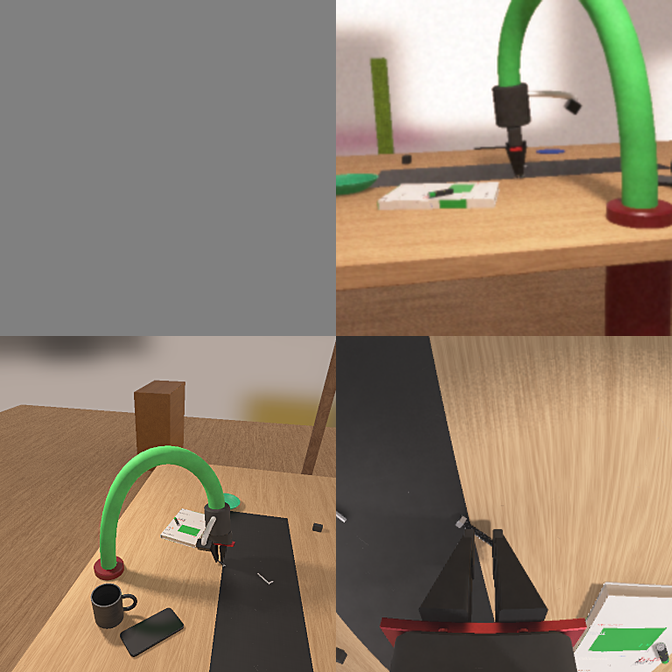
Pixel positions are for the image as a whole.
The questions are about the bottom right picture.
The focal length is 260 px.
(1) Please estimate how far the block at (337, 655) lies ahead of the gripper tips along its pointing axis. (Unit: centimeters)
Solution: 1.6
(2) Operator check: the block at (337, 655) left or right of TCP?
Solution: left
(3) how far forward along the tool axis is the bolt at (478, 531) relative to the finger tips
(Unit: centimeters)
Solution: 0.8
